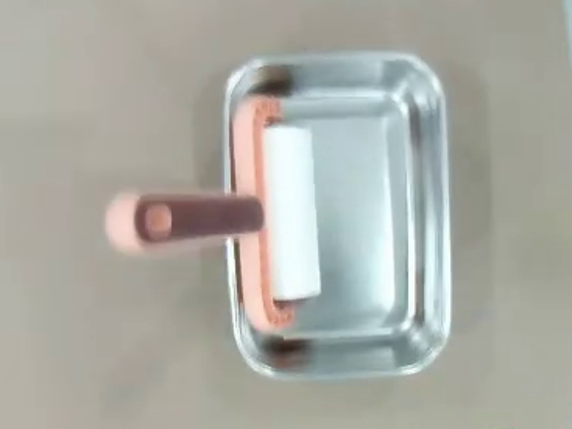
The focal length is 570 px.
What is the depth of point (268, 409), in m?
0.389
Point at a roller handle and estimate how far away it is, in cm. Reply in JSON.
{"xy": [180, 217], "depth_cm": 24.0}
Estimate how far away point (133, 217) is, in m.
0.211
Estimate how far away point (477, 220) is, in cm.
37.7
